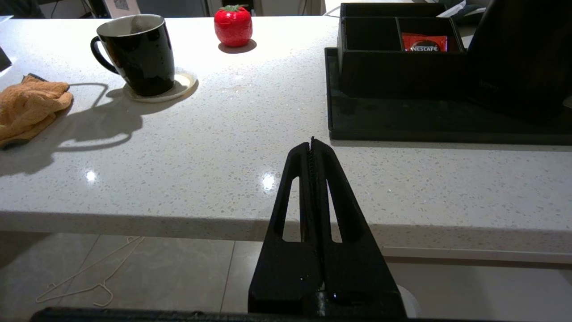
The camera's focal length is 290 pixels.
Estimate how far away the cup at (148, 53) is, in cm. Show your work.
Real size ≈ 8.4 cm
Edge pixels: (112, 62), (171, 48)
Apparent size = √((171 - 112)² + (62 - 48)²) = 61 px
Distance from the camera = focal length × real size / apparent size = 290 × 8.4 / 61 = 39.9 cm
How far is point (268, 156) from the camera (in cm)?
32.1
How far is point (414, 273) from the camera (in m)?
0.579
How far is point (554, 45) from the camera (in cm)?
30.7
